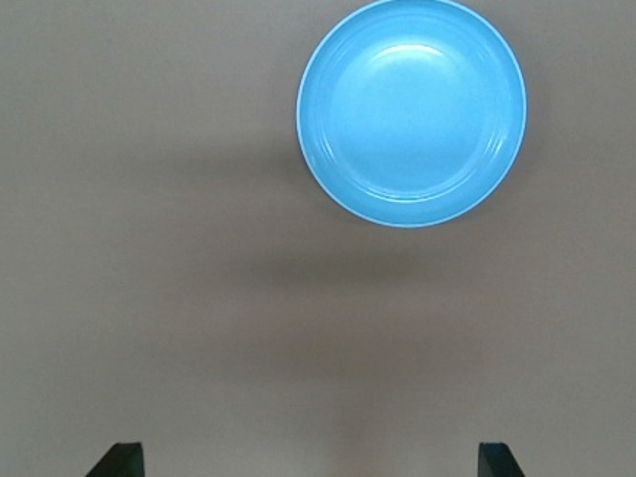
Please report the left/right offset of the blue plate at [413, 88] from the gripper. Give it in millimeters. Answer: 66 mm to the right
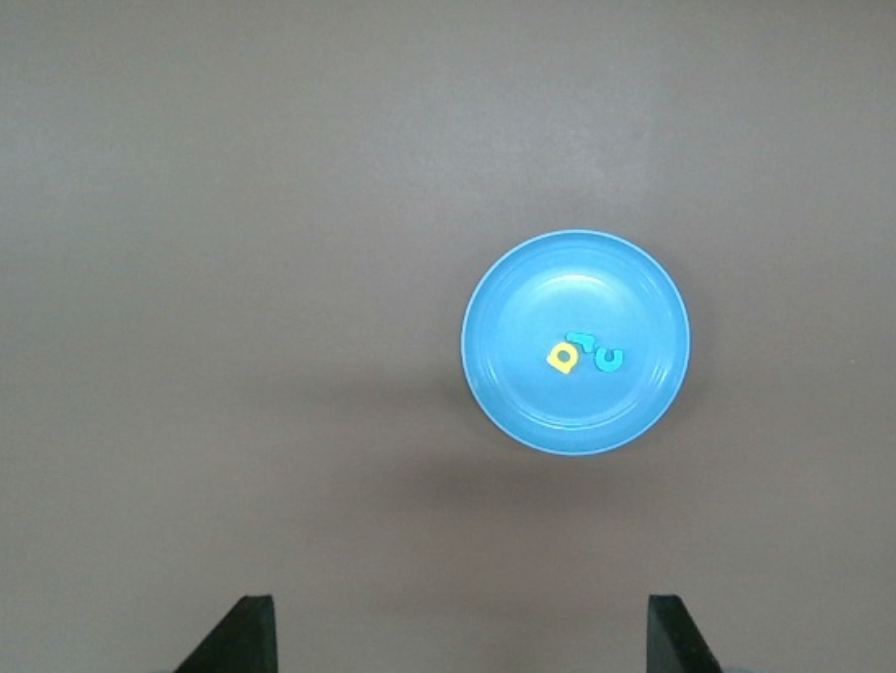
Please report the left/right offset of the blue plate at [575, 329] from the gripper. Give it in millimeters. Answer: 74 mm to the right
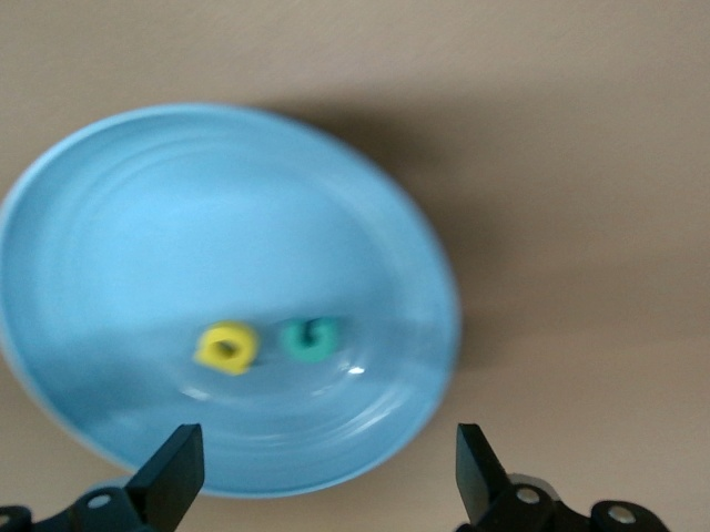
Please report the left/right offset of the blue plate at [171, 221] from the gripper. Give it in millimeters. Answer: 70 mm to the left
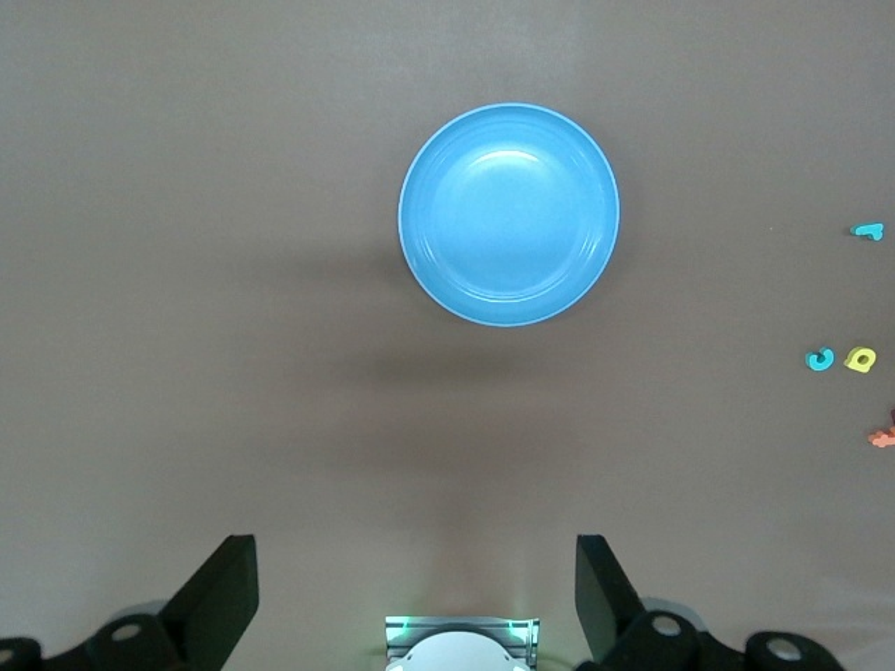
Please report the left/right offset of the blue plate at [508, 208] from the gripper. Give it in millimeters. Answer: 62 mm to the right
